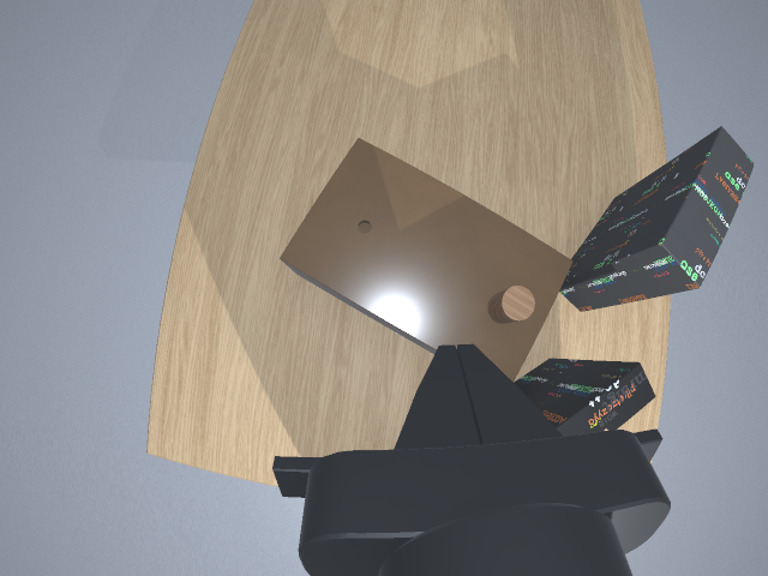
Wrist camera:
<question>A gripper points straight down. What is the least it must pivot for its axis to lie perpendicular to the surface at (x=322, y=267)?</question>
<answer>0°</answer>
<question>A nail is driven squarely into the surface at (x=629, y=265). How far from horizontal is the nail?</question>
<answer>0°</answer>
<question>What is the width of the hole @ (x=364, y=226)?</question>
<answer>0.011m</answer>
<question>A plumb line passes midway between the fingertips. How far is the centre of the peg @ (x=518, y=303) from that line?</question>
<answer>0.073m</answer>
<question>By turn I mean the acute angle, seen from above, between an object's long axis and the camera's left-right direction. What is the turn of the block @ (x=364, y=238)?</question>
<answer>30°</answer>
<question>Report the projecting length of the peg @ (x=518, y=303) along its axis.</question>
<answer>0.040m</answer>
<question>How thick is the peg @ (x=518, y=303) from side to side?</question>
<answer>0.025m</answer>
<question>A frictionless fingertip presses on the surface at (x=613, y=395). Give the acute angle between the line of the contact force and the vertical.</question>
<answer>1°</answer>
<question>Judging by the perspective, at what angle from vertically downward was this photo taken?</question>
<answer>8°</answer>
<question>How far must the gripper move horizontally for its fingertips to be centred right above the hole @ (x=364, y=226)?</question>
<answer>0.107m</answer>
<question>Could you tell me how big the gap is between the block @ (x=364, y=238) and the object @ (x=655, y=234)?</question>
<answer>0.014m</answer>
